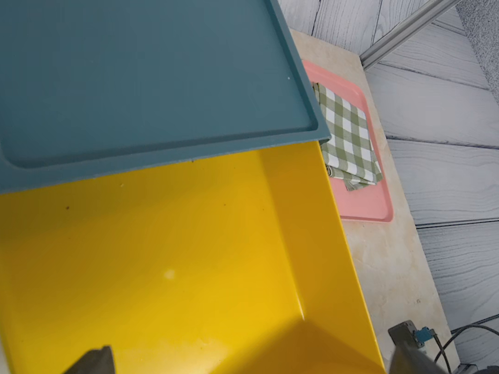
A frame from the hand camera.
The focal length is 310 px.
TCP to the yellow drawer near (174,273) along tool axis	8 centimeters
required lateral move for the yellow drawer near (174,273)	left
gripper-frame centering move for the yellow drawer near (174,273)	left: 4 centimeters / down: 5 centimeters
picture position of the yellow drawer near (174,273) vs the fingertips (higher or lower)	higher
